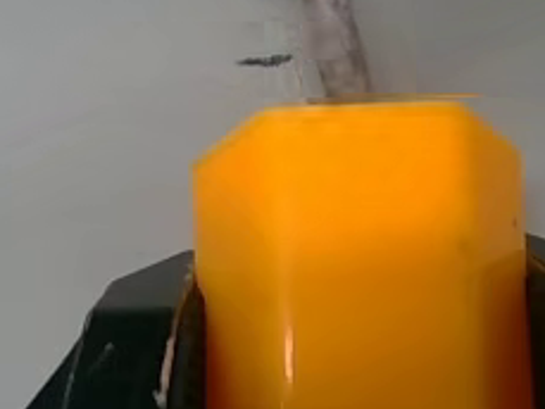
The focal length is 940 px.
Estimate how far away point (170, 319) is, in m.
0.075
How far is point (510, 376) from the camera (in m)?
0.079
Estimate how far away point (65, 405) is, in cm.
6.9
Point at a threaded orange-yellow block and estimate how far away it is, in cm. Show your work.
Location: (355, 224)
Endpoints: (204, 290), (525, 273)
Size in pixels = sqrt((525 - 204)**2 + (290 - 273)**2) = 321 px
Real size ~ 2.9 cm
Distance from the camera = focal length * real size / size in pixels = 940 * 2.9 / 321 = 8.5 cm
